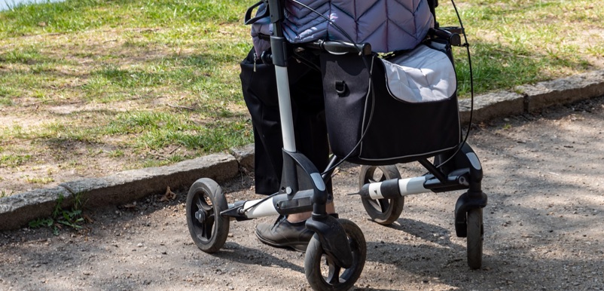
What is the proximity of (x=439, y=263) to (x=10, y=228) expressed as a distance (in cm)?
199

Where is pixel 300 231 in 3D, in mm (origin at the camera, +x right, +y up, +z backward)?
(-8, -369, -6730)

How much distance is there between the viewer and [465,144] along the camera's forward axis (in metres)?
6.09

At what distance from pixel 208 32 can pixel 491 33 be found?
2.49 meters

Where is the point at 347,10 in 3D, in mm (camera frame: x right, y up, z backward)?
(157, 466, -5426)

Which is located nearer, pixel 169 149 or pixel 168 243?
pixel 168 243

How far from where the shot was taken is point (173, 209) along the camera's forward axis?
784 cm

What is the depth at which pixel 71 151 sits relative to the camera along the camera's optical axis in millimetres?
8578

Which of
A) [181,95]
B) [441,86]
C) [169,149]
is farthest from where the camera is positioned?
[181,95]

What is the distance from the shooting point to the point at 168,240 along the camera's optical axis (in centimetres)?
718

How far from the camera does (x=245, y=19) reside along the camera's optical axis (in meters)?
5.95

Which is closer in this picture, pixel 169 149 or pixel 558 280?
pixel 558 280

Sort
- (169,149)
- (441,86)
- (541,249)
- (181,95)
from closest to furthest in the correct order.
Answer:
(441,86) → (541,249) → (169,149) → (181,95)

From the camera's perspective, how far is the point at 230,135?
356 inches

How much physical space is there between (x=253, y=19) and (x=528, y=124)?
459 cm

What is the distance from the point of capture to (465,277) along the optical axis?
624 centimetres

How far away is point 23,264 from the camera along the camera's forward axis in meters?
6.66

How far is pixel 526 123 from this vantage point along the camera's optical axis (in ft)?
33.2

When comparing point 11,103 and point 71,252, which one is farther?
point 11,103

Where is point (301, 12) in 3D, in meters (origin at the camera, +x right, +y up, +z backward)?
(0.00, 0.47, -5.56)

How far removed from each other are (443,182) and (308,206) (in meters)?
0.59

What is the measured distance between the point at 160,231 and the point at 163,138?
1.54m

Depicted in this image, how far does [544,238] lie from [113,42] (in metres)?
6.83
